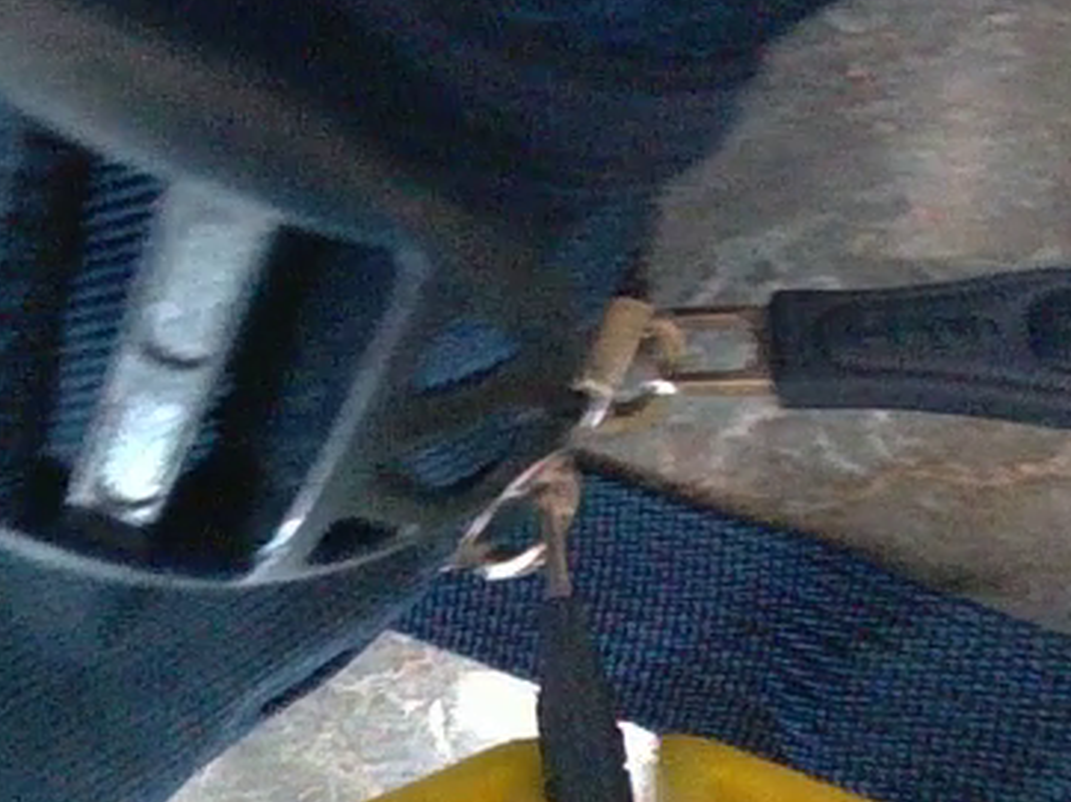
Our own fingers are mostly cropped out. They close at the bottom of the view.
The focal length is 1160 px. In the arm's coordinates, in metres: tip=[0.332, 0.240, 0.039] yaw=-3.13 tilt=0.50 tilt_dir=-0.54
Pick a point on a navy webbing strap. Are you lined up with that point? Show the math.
Navy webbing strap: at (1001, 738)
Spot straight below the gripper: (719, 687)
Error right in the image ≈ 0.026 m
Error up in the image ≈ 0.001 m
Image right, in the arm's axes = (cos(yaw), sin(yaw)) = (cos(-3.13), sin(-3.13)) = (-1.000, -0.012)
Image up, in the arm's axes = (-sin(yaw), cos(yaw)) = (0.012, -1.000)
Move = error right * image right + error up * image up = 0.026 * (-1.000, -0.012) + 0.001 * (0.012, -1.000) = (-0.026, -0.001) m
New position = tip + move = (0.332, 0.240) + (-0.026, -0.001) = (0.306, 0.239) m
Length of the move = sqrt((-0.026)^2 + (-0.001)^2) = 0.026 m
Lined up (within 0.02 m)? 0.026 >= 0.02, so no
